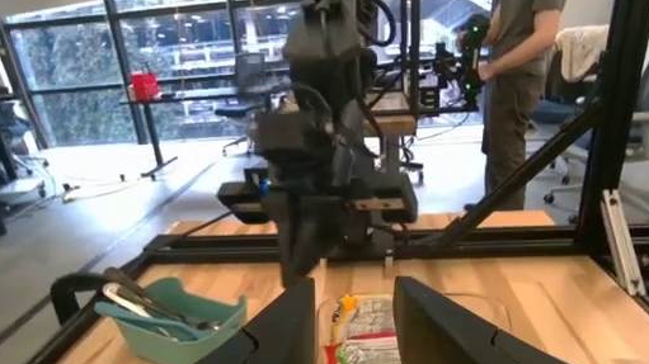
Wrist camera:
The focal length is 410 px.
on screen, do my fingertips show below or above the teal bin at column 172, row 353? In the image, the fingertips are above the teal bin at column 172, row 353.
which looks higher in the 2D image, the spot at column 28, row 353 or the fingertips The fingertips are higher in the 2D image.
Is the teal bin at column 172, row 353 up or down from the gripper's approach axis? The gripper should go down.
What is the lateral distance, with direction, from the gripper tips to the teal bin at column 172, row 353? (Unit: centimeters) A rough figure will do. From here, 17 cm to the left.
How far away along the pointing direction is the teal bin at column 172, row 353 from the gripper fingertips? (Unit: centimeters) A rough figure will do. Roughly 27 cm.
